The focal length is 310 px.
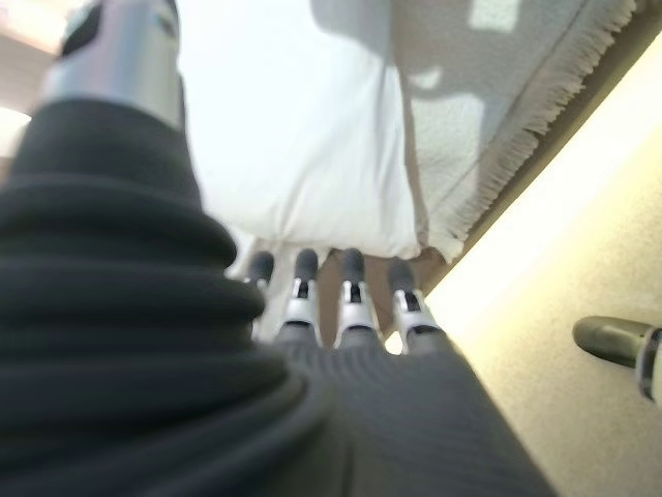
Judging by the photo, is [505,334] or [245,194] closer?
[245,194]

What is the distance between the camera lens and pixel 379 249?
15.25 inches

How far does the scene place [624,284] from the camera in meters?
0.44

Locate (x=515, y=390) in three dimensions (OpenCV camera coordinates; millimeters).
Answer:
(367, 236, 518)

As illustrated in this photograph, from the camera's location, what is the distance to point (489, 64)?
325mm

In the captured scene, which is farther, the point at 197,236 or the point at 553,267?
the point at 553,267

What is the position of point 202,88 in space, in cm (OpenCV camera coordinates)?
(-12.7, -21.1, 39.5)

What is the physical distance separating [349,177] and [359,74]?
0.333 ft

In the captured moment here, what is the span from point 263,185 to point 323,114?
10.7 centimetres

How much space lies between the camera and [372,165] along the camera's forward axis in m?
0.33

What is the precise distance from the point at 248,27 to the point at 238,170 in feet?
0.52

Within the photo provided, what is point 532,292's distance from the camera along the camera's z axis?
0.52 metres

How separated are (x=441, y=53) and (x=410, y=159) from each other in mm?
116

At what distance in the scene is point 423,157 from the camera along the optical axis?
13.95 inches

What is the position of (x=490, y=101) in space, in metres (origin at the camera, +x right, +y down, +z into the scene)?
(0.212, -0.168, 0.339)

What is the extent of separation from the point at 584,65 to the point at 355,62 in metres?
0.27

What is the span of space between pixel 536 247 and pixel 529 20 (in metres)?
0.36

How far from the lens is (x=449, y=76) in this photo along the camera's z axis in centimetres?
33.3

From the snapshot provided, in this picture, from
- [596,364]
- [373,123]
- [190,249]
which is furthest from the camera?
[596,364]

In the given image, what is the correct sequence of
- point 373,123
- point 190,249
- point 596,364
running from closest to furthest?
point 190,249 < point 373,123 < point 596,364

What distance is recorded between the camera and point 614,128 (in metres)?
0.45

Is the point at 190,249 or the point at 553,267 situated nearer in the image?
the point at 190,249

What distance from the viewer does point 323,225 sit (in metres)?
0.37
